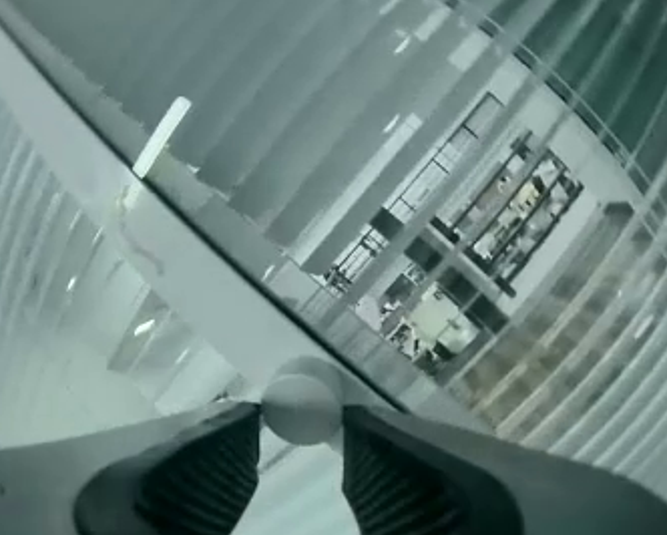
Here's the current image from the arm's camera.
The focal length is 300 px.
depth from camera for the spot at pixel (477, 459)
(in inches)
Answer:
2.5in.
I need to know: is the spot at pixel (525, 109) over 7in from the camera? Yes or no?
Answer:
No.
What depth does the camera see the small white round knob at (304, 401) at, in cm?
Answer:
11.6cm.
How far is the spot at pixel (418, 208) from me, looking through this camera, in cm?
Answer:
12.4cm.
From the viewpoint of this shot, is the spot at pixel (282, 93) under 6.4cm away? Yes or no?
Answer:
No.
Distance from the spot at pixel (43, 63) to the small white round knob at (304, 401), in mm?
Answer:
266mm.
